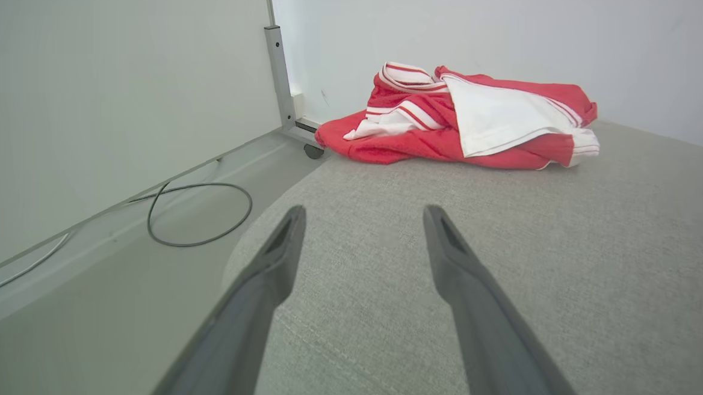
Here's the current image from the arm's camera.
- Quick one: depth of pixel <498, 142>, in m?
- Its depth is about 0.28 m.
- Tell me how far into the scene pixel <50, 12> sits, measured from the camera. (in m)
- Looks like 0.50 m.
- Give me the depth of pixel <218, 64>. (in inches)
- Somewhere near 30 in.
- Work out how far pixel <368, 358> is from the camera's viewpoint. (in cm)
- 18 cm or so.
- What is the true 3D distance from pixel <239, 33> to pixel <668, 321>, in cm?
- Around 93 cm, point to point.
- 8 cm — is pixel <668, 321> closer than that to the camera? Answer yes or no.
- No
